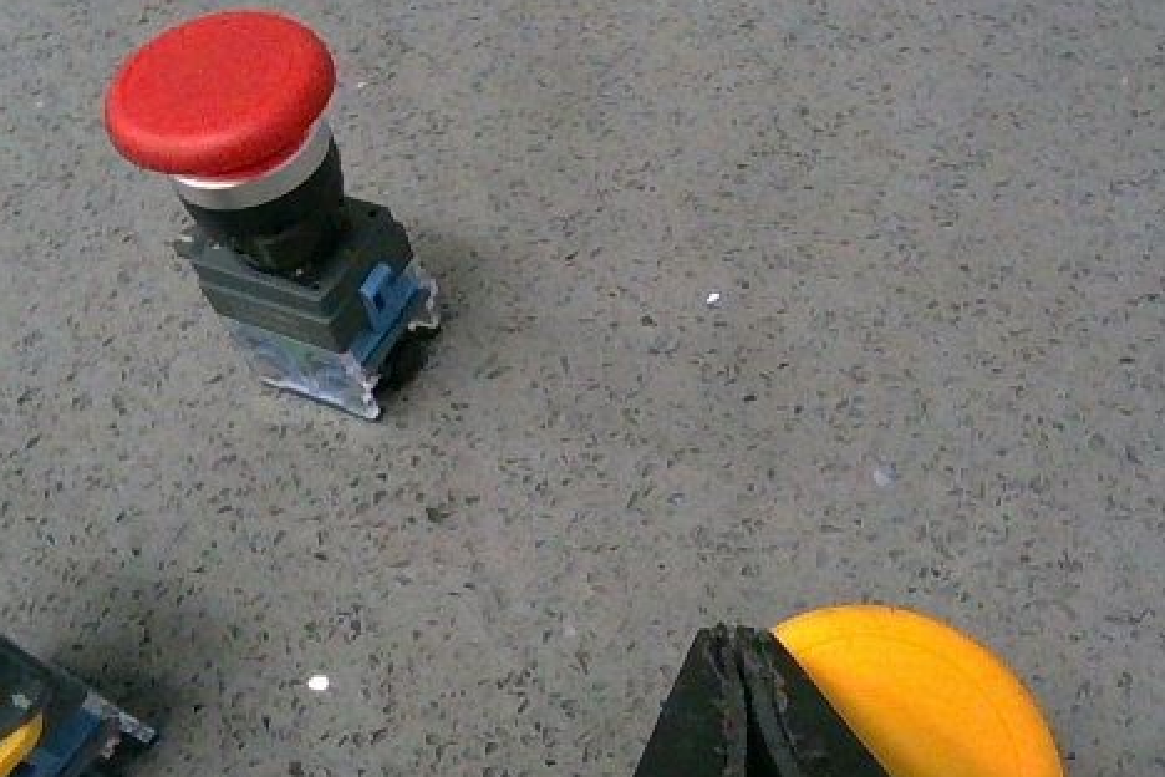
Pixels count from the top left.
[request] Check whether the width of the red button at column 227, row 90 is under 9 centimeters.
a) No
b) Yes
[reply] b) Yes
[request] Distance of the yellow button at column 929, row 701 relative to the red button at column 227, row 90?
a) 22.0 centimeters
b) 14.7 centimeters
[reply] b) 14.7 centimeters
